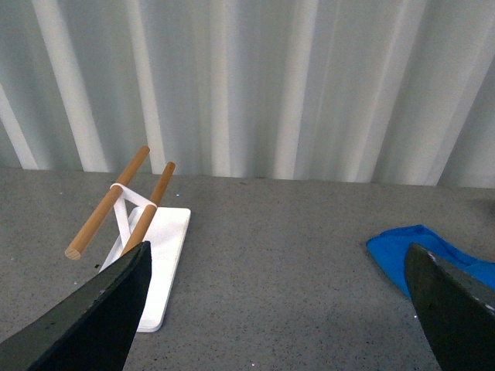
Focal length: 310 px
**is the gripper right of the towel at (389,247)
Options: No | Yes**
No

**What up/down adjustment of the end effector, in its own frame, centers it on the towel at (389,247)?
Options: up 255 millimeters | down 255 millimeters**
down 255 millimeters

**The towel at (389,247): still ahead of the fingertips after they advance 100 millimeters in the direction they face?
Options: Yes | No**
Yes

